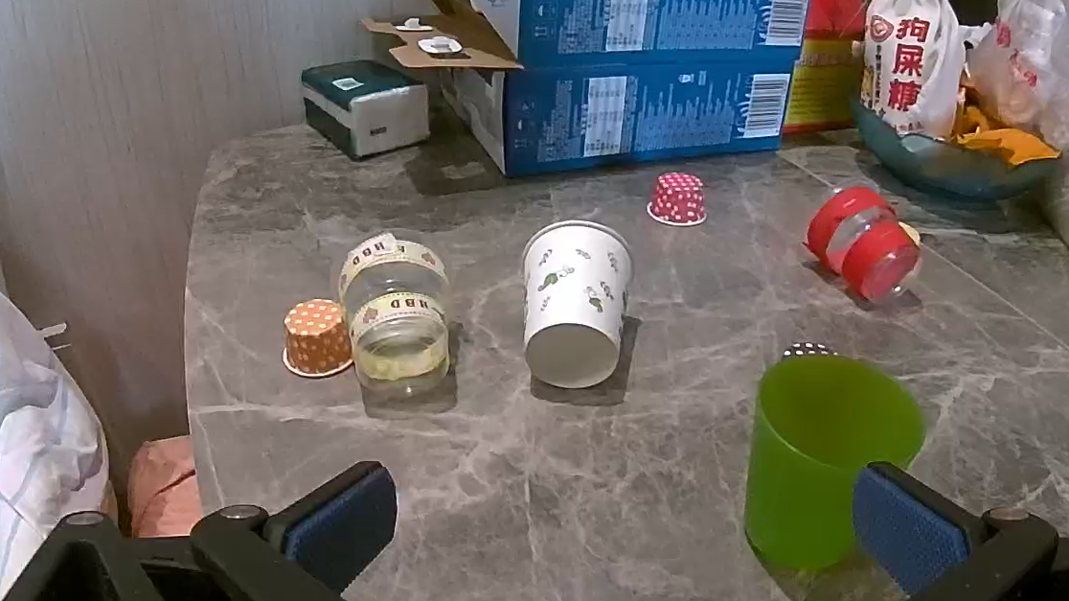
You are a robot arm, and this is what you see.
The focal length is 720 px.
<question>Suppose the white patterned paper cup at [577, 267] stays put and the green plastic cup at [827, 414] is blown toward it. Would the green plastic cup at [827, 414] drift to the right in the photo?</question>
<answer>no</answer>
<question>If the green plastic cup at [827, 414] is towed to the right on screen, is it being pulled toward the white patterned paper cup at [577, 267]?</question>
<answer>no</answer>
